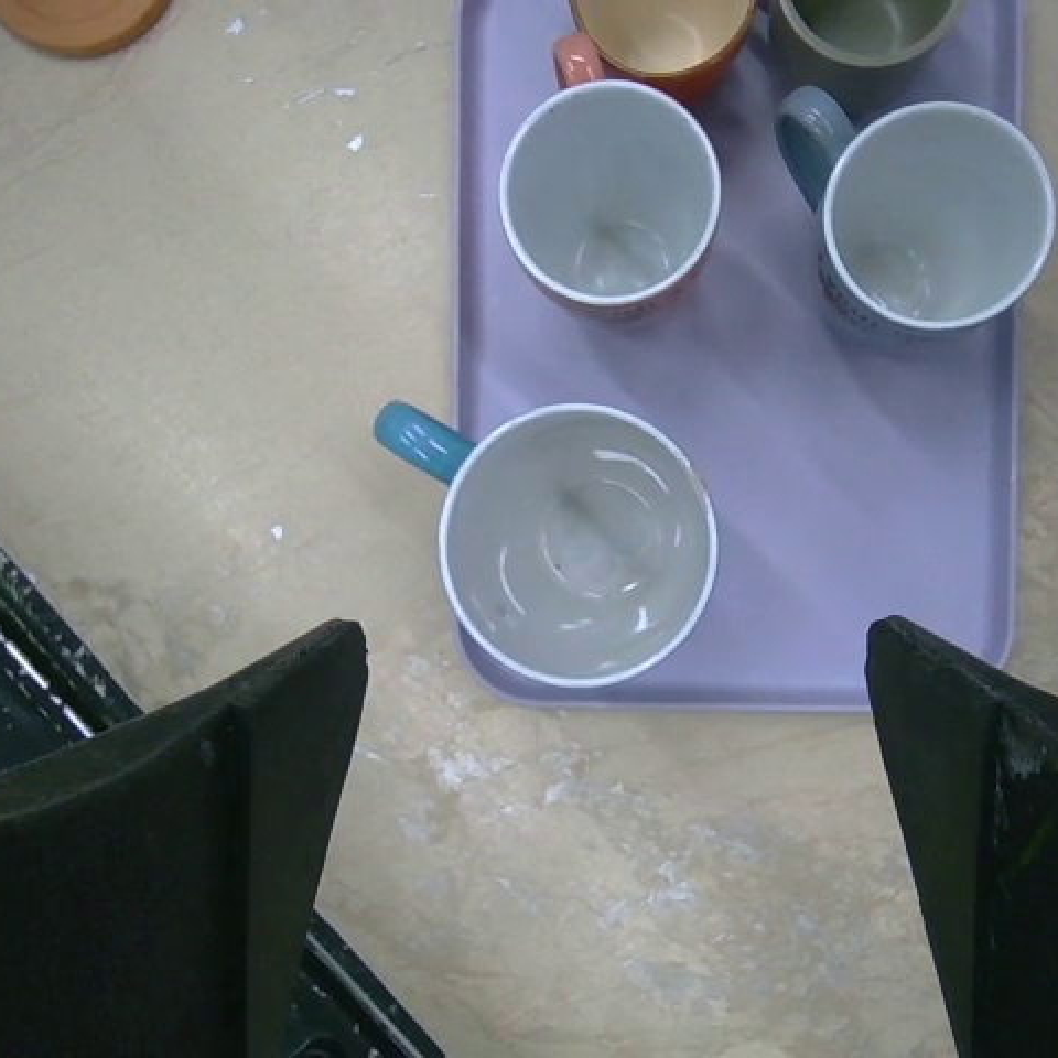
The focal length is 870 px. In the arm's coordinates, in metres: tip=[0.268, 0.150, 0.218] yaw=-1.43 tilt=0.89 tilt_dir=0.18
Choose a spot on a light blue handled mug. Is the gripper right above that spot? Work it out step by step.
Light blue handled mug: at (578, 534)
Spot straight below the gripper: (642, 579)
Gap right in the image ≈ -0.025 m
Gap up in the image ≈ 0.018 m
Image right, in the arm's axes = (cos(yaw), sin(yaw)) = (cos(-1.43), sin(-1.43)) = (0.140, -0.990)
Image up, in the arm's axes = (-sin(yaw), cos(yaw)) = (0.990, 0.140)
Move = gap right × image right + gap up × image up = -0.025 × (0.140, -0.990) + 0.018 × (0.990, 0.140) = (0.014, 0.027) m
Target = tip + move = (0.268, 0.150) + (0.014, 0.027) = (0.282, 0.177) m
Length of the move = √(0.014² + 0.027²) = 0.030 m
Lined up (within 0.02 m)? 0.030 ≥ 0.02, so no
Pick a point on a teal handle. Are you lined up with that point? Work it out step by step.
Teal handle: at (413, 435)
Spot straight below the gripper: (642, 579)
Gap right in the image ≈ -0.068 m
Gap up in the image ≈ 0.048 m
Image right, in the arm's axes = (cos(yaw), sin(yaw)) = (cos(-1.43), sin(-1.43)) = (0.140, -0.990)
Image up, in the arm's axes = (-sin(yaw), cos(yaw)) = (0.990, 0.140)
Move = gap right × image right + gap up × image up = -0.068 × (0.140, -0.990) + 0.048 × (0.990, 0.140) = (0.038, 0.074) m
Target = tip + move = (0.268, 0.150) + (0.038, 0.074) = (0.306, 0.224) m
Length of the move = √(0.038² + 0.074²) = 0.083 m
Lined up (within 0.02 m)? 0.083 ≥ 0.02, so no
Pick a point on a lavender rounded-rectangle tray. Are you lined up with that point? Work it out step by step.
Lavender rounded-rectangle tray: at (858, 468)
Spot straight below the gripper: (642, 579)
Gap right in the image ≈ 0.087 m
Gap up in the image ≈ 0.044 m
Image right, in the arm's axes = (cos(yaw), sin(yaw)) = (cos(-1.43), sin(-1.43)) = (0.140, -0.990)
Image up, in the arm's axes = (-sin(yaw), cos(yaw)) = (0.990, 0.140)
Move = gap right × image right + gap up × image up = 0.087 × (0.140, -0.990) + 0.044 × (0.990, 0.140) = (0.056, -0.080) m
Target = tip + move = (0.268, 0.150) + (0.056, -0.080) = (0.324, 0.070) m
Length of the move = √(0.056² + (-0.080)²) = 0.098 m
Lined up (within 0.02 m)? 0.098 ≥ 0.02, so no
